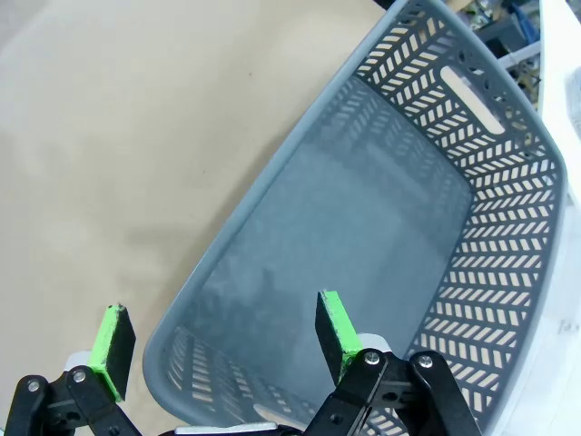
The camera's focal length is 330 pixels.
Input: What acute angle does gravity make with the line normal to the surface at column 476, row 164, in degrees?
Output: 87
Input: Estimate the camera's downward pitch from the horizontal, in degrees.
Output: 69
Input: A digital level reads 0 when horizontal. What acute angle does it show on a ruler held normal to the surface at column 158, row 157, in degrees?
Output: 90
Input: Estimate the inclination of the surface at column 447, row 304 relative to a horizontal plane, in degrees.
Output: 87
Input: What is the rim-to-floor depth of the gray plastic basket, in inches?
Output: 4.6
